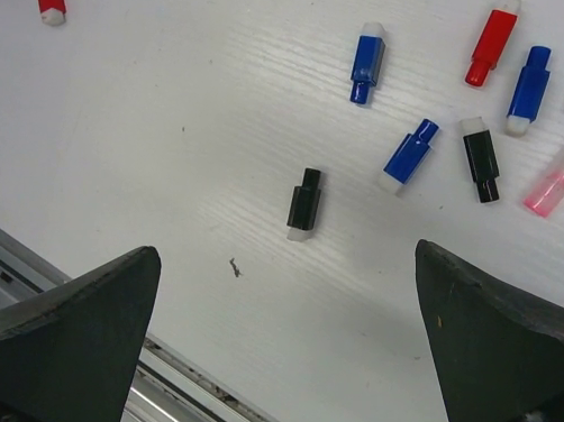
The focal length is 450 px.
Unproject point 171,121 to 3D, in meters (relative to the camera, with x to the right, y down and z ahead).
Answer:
(-0.070, -0.057, 0.282)

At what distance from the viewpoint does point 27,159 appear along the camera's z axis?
0.335 meters

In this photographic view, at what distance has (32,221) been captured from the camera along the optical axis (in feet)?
1.104

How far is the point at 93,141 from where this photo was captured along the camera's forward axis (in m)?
0.308

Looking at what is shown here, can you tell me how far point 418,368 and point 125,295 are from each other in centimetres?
16.7

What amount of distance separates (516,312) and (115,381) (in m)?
0.097

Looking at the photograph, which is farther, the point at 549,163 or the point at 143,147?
the point at 143,147

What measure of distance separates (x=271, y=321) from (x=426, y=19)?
0.608ft

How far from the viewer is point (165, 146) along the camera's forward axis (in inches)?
11.21

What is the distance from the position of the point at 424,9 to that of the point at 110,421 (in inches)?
8.61

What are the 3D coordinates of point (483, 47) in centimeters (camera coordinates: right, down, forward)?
(9.3, -7.5, 19.7)

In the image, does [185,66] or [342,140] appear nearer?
[342,140]

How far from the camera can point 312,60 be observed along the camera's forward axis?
0.242m

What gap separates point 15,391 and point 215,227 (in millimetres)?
197

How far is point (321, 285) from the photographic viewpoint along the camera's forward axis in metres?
0.248

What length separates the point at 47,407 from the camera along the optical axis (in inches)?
3.43

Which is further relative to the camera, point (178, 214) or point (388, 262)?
point (178, 214)

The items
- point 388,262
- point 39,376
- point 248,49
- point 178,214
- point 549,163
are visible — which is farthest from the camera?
point 178,214

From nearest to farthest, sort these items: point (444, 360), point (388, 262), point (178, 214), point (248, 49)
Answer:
point (444, 360), point (388, 262), point (248, 49), point (178, 214)

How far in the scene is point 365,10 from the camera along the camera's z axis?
0.229 meters

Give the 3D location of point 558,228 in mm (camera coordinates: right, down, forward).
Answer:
(128, 8, 199)

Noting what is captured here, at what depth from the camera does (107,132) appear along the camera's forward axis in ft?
0.996

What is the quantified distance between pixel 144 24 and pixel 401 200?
0.653 ft
